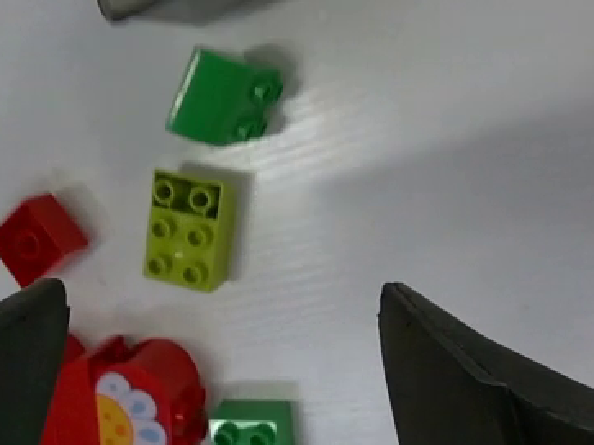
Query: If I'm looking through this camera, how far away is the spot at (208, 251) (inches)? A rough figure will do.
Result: 10
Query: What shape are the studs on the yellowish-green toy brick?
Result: Round, like short cylinders
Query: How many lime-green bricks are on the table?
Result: There is one lime-green brick.
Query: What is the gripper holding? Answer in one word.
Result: Nothing
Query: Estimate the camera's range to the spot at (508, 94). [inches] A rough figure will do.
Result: 9
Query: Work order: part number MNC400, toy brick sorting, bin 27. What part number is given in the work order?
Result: The part number is MNC400.
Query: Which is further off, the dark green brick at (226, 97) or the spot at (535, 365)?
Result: dark green brick at (226, 97)
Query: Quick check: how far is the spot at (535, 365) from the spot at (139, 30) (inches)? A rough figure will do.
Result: 9
